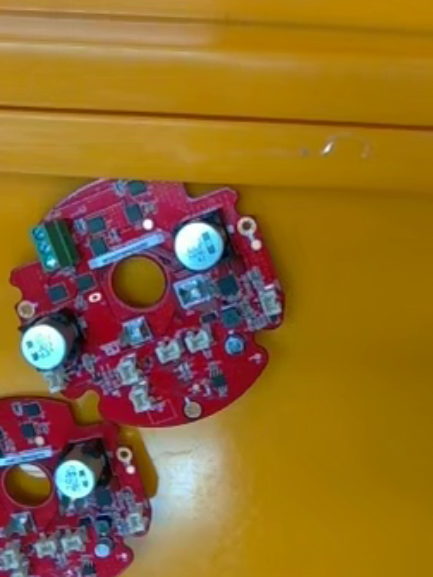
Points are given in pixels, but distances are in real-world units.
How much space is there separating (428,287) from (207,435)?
0.10 metres

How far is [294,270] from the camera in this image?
0.788ft

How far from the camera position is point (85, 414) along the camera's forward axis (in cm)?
26.4

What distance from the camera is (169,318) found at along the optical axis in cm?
24.0

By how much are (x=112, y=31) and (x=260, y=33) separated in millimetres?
43

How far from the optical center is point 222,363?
0.24m

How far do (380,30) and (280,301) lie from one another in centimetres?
9.3

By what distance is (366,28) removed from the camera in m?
0.21

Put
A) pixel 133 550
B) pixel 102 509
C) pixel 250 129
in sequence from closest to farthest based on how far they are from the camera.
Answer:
pixel 250 129
pixel 102 509
pixel 133 550

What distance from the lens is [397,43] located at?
0.19 metres

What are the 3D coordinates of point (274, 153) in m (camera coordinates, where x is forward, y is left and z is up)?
(0.162, -0.014, 0.032)

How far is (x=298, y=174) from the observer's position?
0.539ft

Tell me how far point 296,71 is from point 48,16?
3.83 inches

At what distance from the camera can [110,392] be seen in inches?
9.67

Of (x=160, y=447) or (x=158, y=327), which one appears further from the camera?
(x=160, y=447)

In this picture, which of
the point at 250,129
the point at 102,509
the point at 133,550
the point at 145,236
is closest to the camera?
the point at 250,129

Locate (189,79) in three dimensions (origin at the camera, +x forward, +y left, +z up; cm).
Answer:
(15.7, 0.6, 4.8)

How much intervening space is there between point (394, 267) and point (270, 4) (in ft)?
0.32

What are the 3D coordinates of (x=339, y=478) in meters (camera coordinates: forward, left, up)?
(0.271, -0.050, -0.078)

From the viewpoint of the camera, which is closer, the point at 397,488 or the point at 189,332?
the point at 189,332

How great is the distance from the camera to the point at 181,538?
0.29m

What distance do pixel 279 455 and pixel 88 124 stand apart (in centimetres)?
16.0

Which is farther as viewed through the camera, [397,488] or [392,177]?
[397,488]
